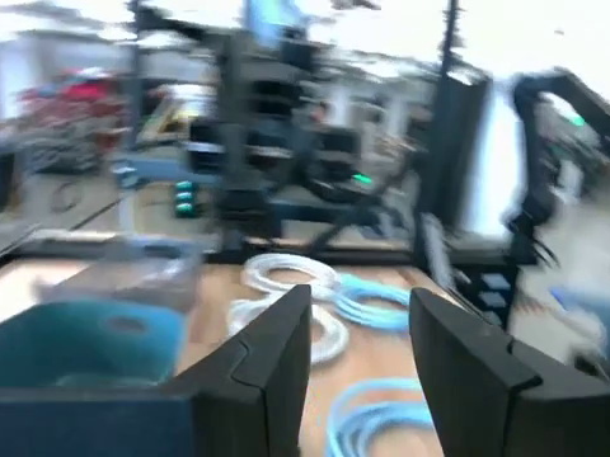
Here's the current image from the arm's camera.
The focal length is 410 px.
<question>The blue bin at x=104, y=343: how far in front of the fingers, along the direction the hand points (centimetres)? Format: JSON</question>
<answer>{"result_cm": 22.6}</answer>
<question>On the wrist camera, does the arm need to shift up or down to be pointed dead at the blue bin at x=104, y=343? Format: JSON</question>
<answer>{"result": "down"}</answer>
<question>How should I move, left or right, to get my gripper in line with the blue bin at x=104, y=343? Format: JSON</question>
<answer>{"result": "left"}</answer>
